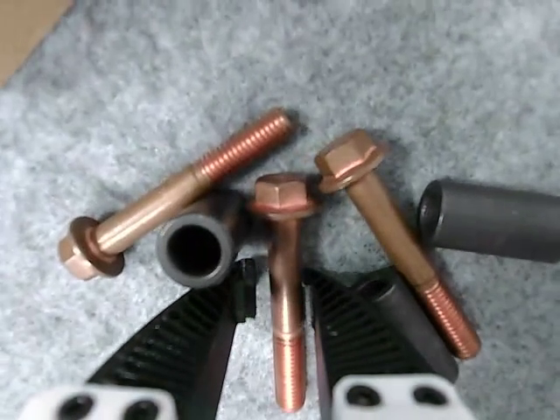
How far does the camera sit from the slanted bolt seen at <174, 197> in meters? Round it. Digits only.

0.11

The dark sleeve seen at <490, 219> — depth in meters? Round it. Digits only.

0.10

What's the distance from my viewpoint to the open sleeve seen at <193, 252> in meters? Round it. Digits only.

0.10

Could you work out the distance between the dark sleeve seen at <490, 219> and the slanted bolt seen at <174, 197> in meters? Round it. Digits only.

0.09

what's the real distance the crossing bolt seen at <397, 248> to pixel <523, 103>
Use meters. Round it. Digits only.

0.05

